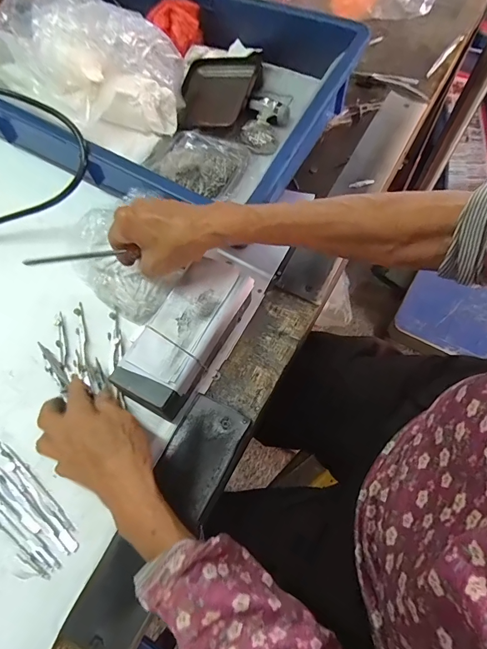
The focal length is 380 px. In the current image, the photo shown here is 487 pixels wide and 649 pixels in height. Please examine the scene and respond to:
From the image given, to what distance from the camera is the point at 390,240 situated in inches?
12.33

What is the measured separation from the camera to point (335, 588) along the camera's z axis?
1.338 feet

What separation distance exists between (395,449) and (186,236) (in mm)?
268

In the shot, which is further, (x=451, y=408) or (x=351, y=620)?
(x=351, y=620)

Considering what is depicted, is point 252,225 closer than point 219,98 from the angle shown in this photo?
Yes

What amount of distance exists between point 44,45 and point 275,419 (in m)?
0.531

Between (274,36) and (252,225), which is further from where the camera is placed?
(274,36)

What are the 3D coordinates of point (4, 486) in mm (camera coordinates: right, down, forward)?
(-213, 145, 322)

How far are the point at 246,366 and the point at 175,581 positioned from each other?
0.200 meters

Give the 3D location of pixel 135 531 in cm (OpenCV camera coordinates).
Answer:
(-7.3, 14.0, 24.2)

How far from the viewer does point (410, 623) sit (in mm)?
237

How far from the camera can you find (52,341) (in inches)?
15.34

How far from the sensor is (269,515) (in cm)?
46.3

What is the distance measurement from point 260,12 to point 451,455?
0.549 meters

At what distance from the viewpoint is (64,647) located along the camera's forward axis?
266 mm

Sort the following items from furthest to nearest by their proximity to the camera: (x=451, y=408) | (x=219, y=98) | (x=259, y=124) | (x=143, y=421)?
(x=219, y=98) → (x=259, y=124) → (x=143, y=421) → (x=451, y=408)

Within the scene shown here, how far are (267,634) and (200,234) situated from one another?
0.283 m

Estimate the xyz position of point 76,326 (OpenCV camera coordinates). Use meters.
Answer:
(-0.176, 0.005, 0.399)

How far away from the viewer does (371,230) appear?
0.310 metres

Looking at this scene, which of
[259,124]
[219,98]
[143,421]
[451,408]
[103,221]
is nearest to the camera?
[451,408]

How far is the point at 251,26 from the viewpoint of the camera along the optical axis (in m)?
0.530

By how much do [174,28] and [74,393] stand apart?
49.4 cm

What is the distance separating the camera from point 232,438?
328 millimetres
